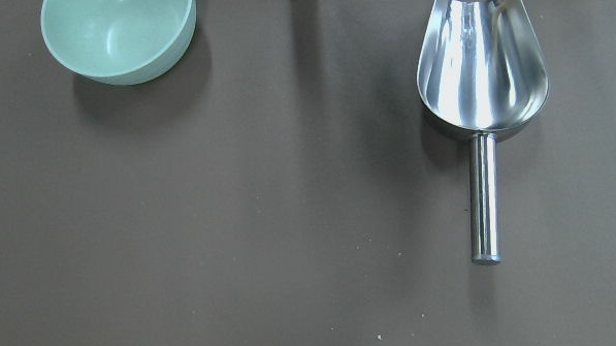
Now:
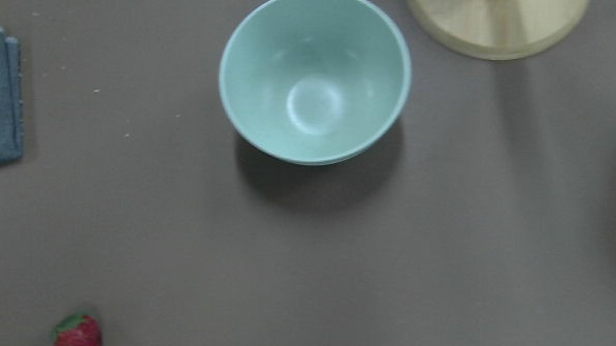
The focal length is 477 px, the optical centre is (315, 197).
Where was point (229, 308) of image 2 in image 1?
[56, 210]
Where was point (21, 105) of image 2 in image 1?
out of view
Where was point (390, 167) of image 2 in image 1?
[198, 90]
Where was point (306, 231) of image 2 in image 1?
[124, 145]
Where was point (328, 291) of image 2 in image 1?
[138, 194]
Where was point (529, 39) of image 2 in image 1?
out of view
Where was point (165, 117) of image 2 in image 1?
[16, 55]
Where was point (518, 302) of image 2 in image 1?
[292, 196]
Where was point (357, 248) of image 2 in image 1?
[165, 157]
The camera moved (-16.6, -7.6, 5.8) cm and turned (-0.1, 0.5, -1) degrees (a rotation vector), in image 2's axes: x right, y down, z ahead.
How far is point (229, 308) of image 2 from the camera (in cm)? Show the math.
In image 1: (56, 210)
Lens distortion: small
Without the rotation = (56, 210) rotated by (0.1, -0.5, 1) degrees = (50, 205)
Shift in x = 50 - 229 = -179 px
Pixels from centre = 50 - 315 = -265 px
Depth = (focal length · move right - pixels from centre · move ahead) / shift = (477 · (-16.6) - (-265) · 5.8) / (-179) = (-7918.2 - (-1537)) / (-179) = -6381.2 / (-179) = 35.6 cm
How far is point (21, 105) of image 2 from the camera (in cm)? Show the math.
In image 1: out of view, so can't triangulate
Depth ≈ 41.6 cm
